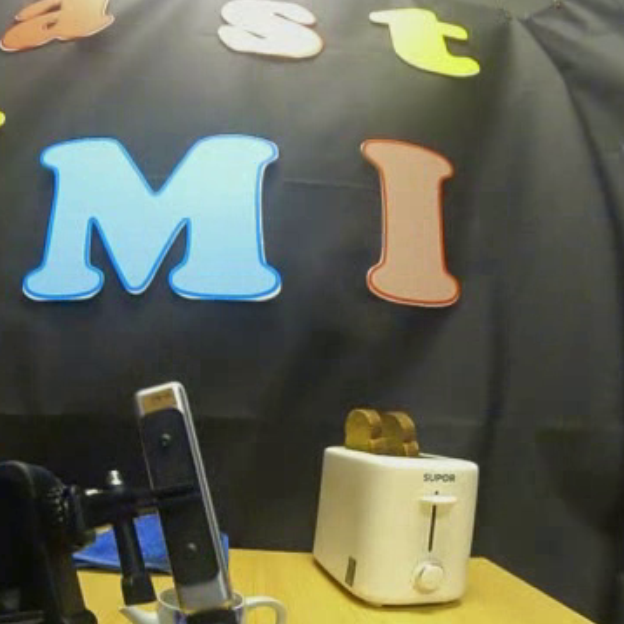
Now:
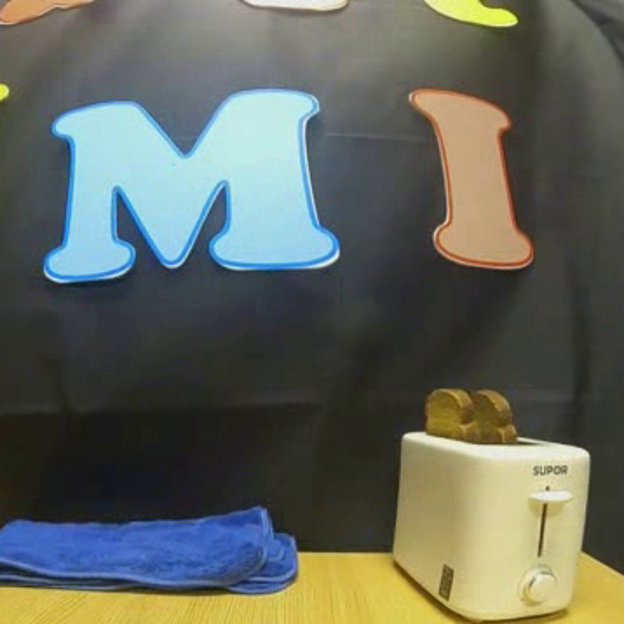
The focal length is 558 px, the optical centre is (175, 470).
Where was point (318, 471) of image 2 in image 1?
[251, 478]
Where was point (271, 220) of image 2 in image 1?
[224, 256]
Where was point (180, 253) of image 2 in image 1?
[142, 281]
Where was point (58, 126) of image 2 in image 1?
[46, 156]
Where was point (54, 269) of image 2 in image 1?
[32, 288]
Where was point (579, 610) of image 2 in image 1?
[472, 603]
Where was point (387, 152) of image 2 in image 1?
[335, 197]
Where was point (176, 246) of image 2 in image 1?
[140, 275]
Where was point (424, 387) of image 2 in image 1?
[346, 408]
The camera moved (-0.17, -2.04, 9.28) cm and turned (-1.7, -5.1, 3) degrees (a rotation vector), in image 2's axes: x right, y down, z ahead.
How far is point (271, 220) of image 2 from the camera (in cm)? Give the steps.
Match in image 1: (224, 256)
Lens distortion: too large to triangulate
Depth by eye ≈ 58.5 cm
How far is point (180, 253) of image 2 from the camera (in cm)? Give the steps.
Match in image 1: (142, 281)
Lens distortion: too large to triangulate
Depth by eye ≈ 60.2 cm
